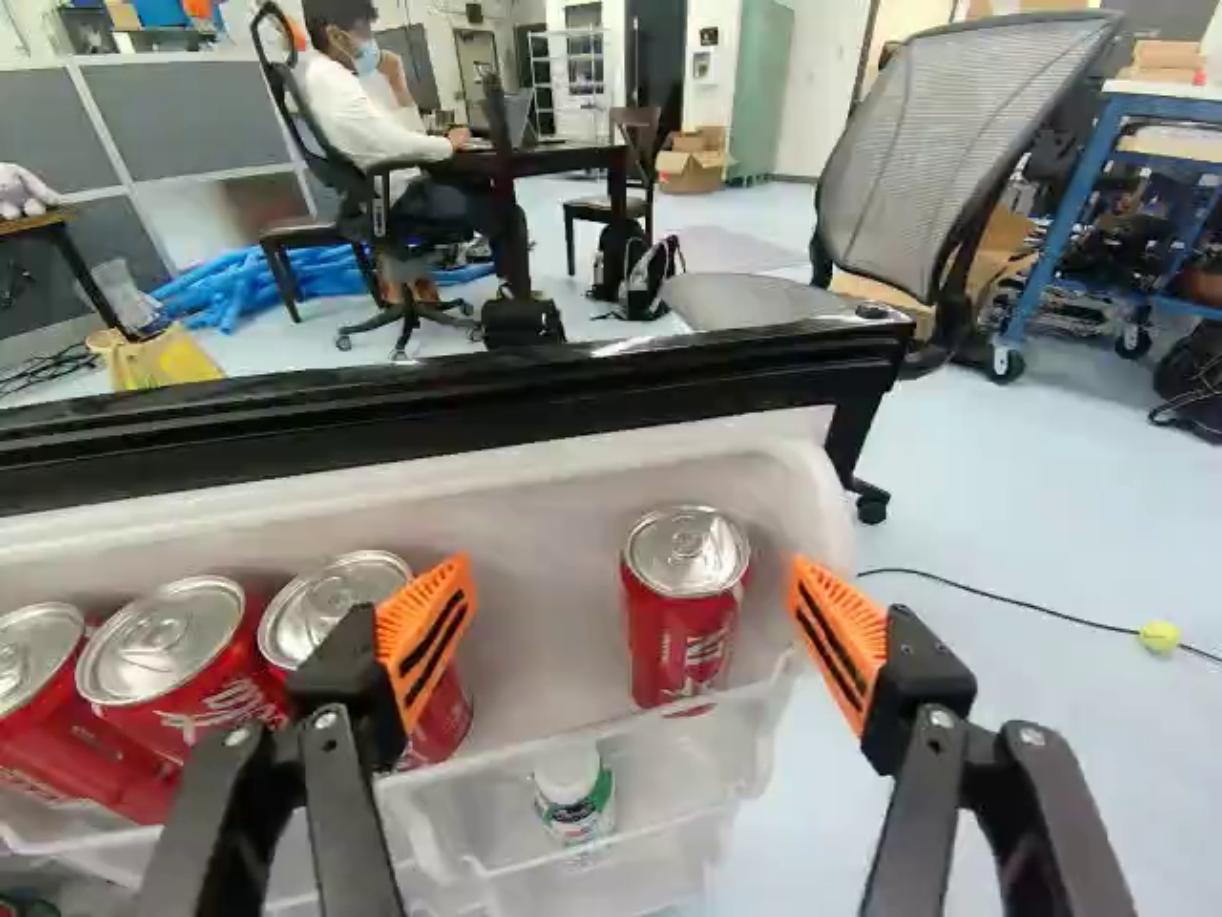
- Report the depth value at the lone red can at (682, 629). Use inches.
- Approximately 7.4in.
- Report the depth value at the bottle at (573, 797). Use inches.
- Approximately 10.9in.
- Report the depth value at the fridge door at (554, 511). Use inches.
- Approximately 8.0in.
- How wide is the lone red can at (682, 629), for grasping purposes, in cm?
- Approximately 5.1cm.
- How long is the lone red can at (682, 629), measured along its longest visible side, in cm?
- Approximately 8.7cm.
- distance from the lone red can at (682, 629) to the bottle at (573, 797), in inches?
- Approximately 6.7in.
